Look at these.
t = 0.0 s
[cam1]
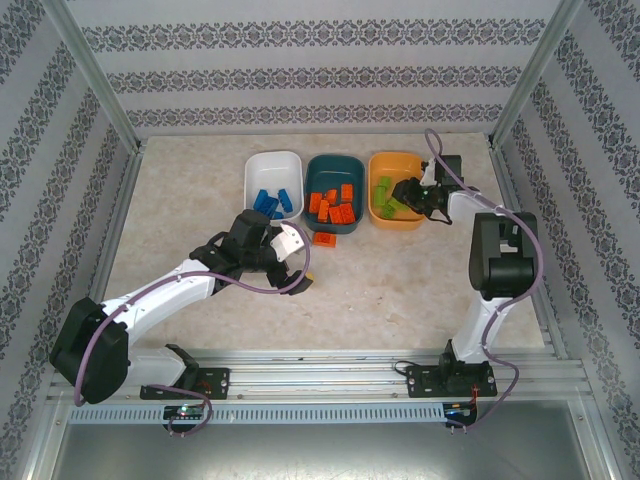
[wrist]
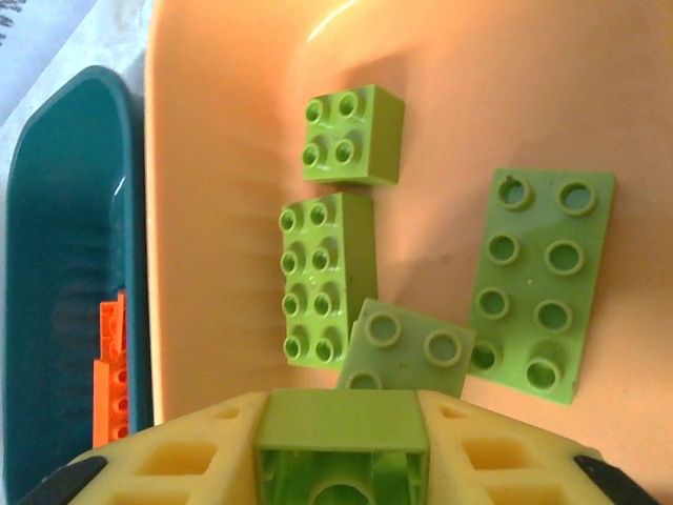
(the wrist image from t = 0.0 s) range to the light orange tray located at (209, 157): 160 mm
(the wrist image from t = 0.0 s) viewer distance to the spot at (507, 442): 70 mm
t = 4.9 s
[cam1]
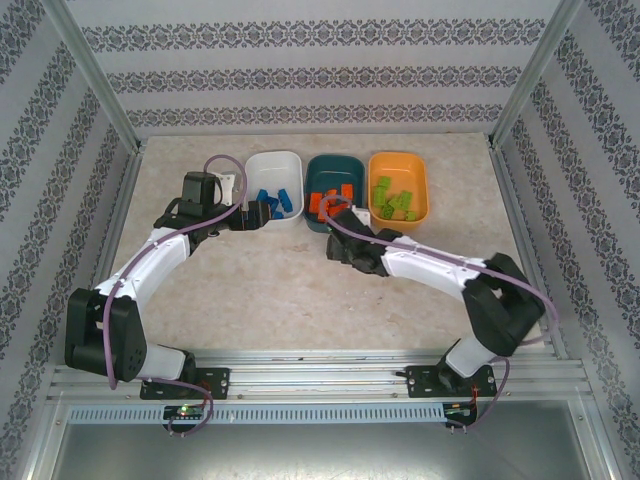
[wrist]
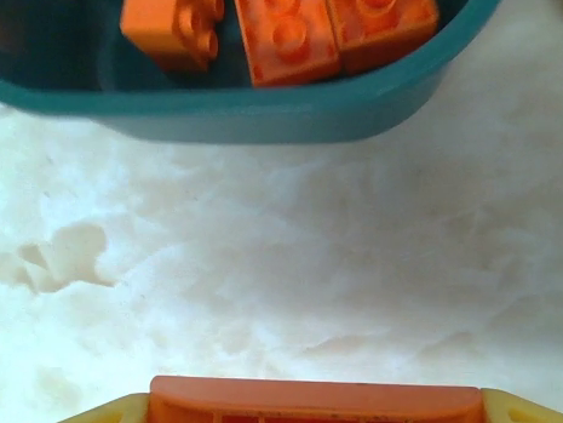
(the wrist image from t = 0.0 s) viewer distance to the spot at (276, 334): 174 mm
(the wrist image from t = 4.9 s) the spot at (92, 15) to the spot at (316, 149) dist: 106 mm
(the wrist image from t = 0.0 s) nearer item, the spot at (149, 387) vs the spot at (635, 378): The spot at (635, 378)
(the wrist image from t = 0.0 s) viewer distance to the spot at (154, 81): 147 mm
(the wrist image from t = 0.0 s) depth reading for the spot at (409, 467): 79 mm
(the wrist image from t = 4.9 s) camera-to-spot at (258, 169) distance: 183 mm
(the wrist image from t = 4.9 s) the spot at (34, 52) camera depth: 167 mm
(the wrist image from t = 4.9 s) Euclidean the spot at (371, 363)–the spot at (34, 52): 156 mm
